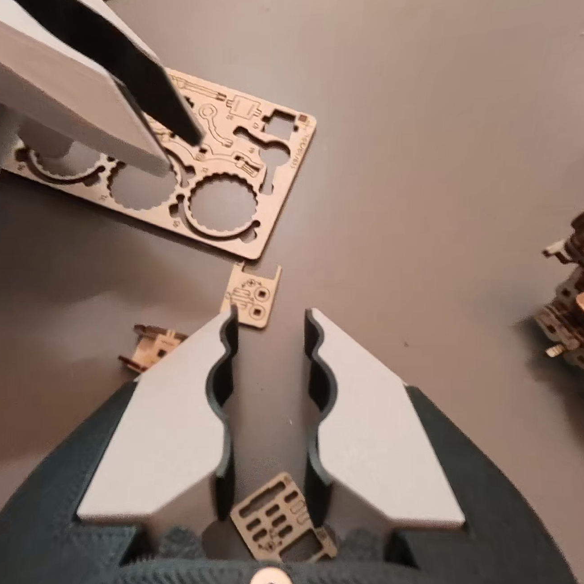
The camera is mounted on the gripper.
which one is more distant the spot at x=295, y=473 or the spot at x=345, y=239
The spot at x=345, y=239
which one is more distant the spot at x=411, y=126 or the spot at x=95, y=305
The spot at x=411, y=126
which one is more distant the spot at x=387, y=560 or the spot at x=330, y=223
The spot at x=330, y=223
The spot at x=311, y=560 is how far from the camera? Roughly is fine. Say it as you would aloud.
Five inches
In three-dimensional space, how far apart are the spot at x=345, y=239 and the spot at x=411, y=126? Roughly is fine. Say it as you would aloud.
Three inches
